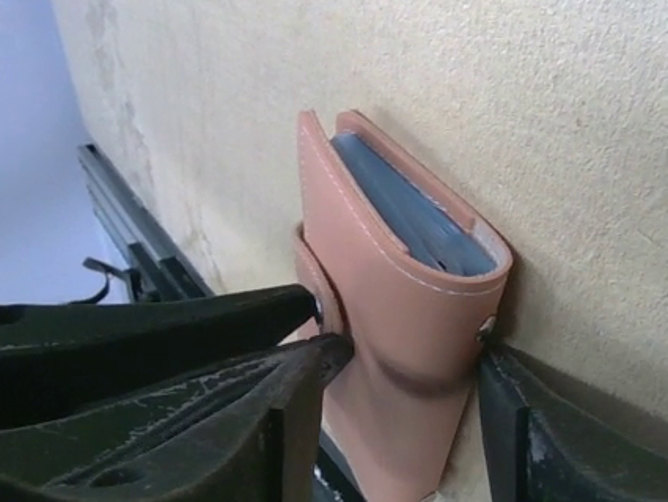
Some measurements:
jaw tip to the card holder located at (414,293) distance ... 1 in.
